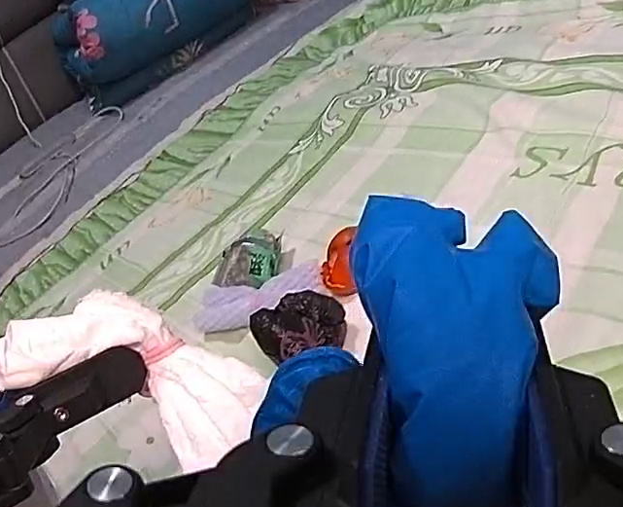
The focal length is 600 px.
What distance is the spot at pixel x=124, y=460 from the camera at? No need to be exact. 0.52 m
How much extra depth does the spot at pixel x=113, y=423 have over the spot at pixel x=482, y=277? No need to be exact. 0.45 m
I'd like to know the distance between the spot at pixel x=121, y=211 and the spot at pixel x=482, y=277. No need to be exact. 0.99 m
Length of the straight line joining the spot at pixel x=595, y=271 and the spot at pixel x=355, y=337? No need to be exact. 0.21 m
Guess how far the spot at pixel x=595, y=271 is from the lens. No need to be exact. 0.43 m
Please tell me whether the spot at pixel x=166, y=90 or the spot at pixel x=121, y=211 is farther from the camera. the spot at pixel x=166, y=90
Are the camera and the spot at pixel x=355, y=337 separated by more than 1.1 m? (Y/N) N
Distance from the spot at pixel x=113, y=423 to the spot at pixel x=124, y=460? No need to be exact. 0.06 m
